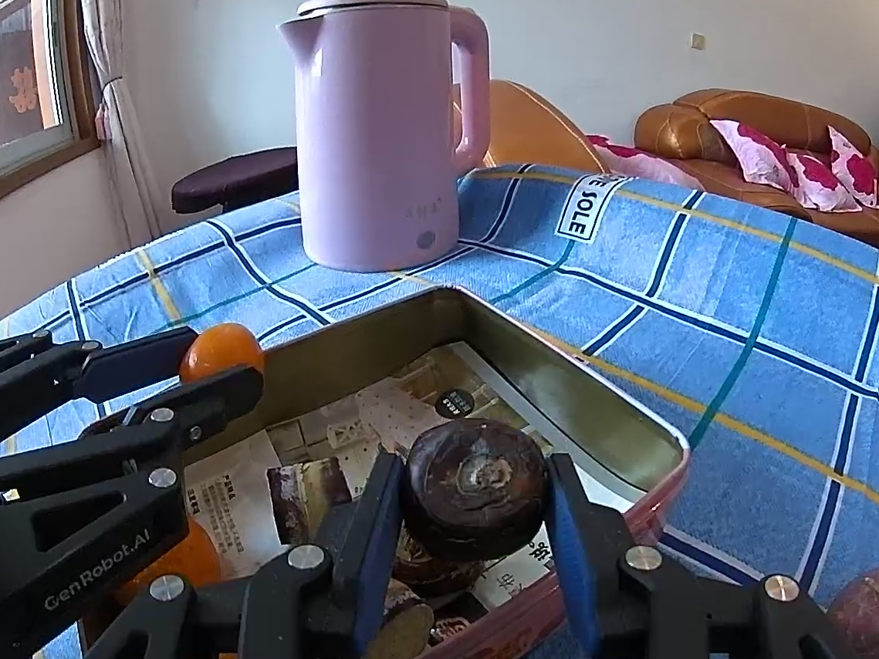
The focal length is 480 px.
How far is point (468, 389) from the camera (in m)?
0.23
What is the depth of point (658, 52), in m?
1.99
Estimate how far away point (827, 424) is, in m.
0.20
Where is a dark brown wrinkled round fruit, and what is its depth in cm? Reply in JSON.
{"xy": [474, 496], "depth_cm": 10.4}
